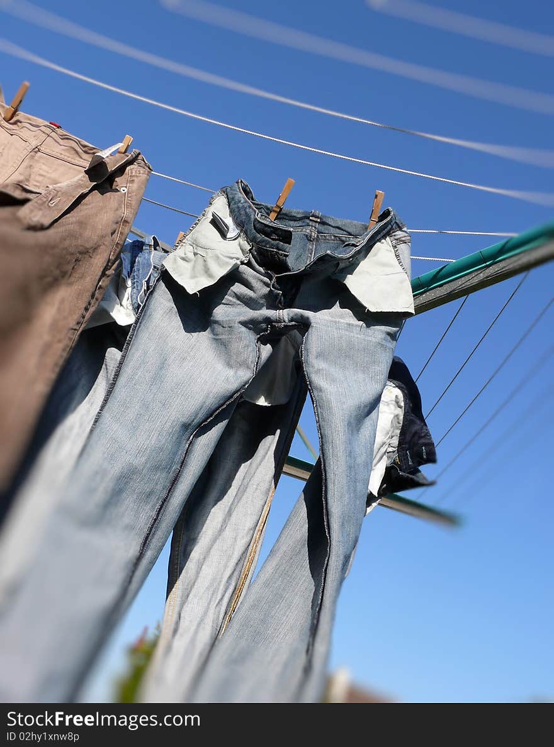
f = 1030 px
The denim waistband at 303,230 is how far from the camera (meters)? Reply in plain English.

2.35 meters, roughly.

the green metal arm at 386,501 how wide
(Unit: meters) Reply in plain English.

Somewhere near 0.03 meters.

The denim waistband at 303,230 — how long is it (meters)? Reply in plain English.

Looks like 0.39 meters.

